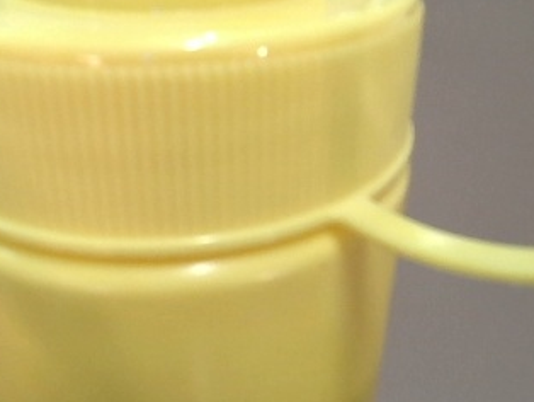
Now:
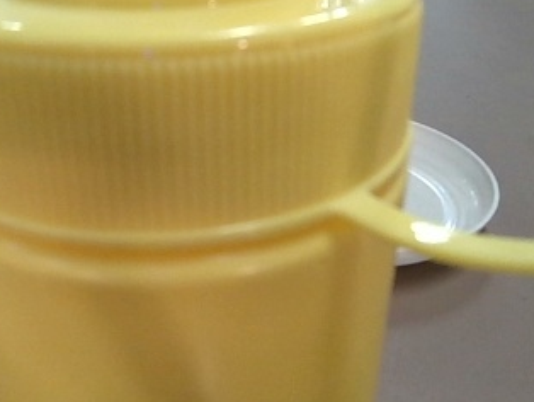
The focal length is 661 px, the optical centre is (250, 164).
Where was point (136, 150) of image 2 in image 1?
moved
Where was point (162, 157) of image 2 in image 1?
moved
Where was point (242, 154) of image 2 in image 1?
moved
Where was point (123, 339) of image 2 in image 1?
moved
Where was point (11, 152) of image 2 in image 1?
moved
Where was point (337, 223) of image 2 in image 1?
moved
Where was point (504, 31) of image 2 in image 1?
out of view
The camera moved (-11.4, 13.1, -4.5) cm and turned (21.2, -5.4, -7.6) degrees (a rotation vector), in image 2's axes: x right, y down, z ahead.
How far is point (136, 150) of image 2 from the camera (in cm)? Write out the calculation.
Match in image 1: it moved, so can't triangulate
Depth by eye ≈ 6.8 cm
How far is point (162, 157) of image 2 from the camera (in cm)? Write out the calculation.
Match in image 1: it moved, so can't triangulate
Depth by eye ≈ 6.9 cm
